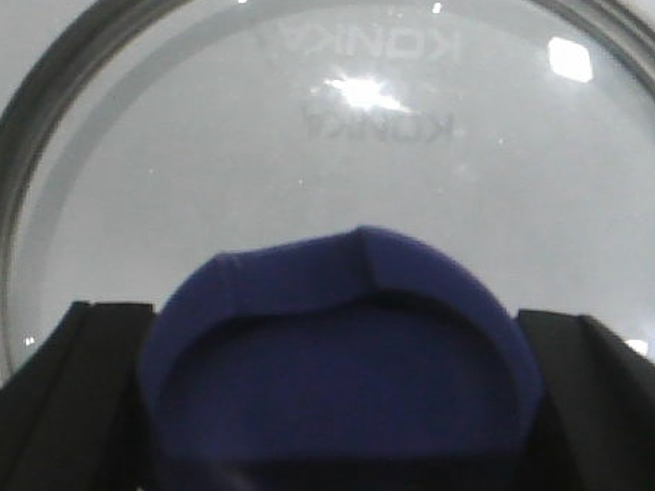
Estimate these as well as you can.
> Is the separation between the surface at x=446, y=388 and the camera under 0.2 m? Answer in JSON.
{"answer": true}
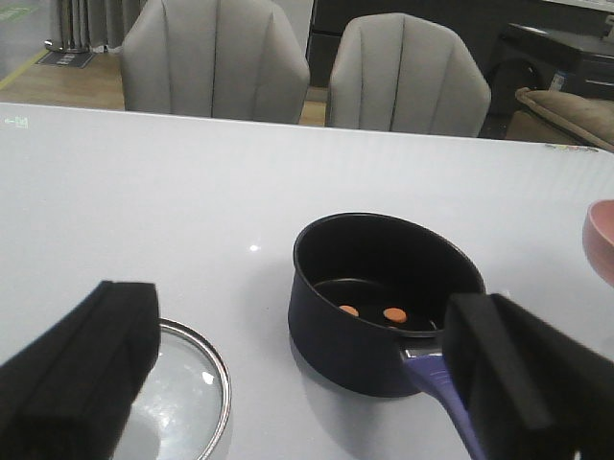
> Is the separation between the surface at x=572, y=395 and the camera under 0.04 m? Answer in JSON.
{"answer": false}
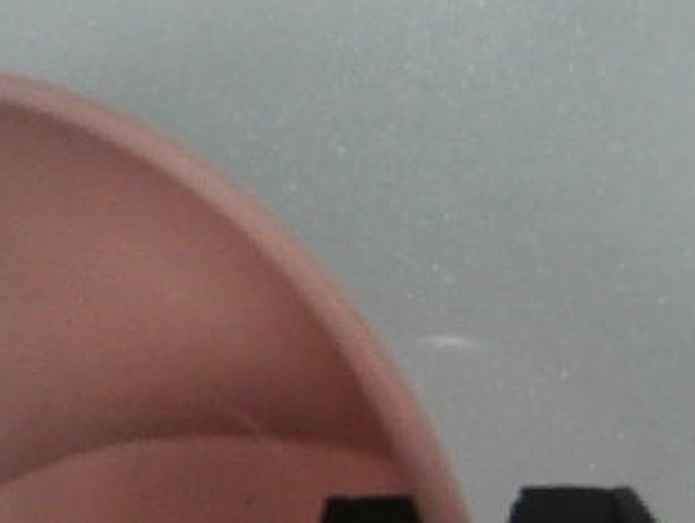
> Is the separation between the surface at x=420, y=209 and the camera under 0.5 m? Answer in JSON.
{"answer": true}
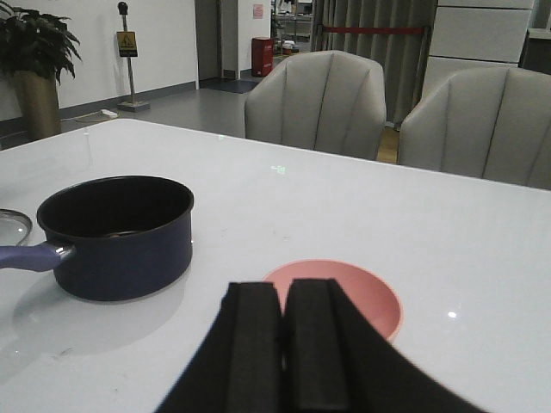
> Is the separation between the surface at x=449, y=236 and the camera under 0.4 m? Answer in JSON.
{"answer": false}
